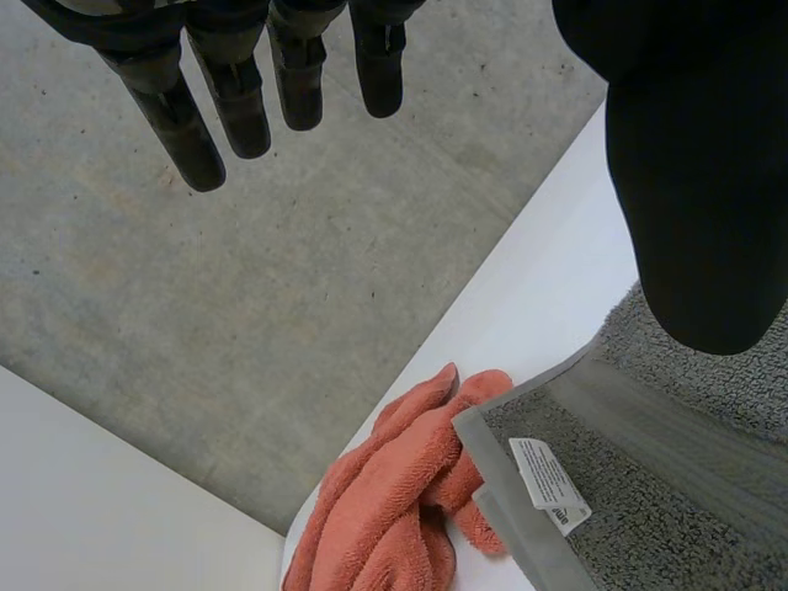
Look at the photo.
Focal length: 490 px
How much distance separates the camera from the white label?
Approx. 0.243 m.

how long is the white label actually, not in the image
Approx. 0.055 m.

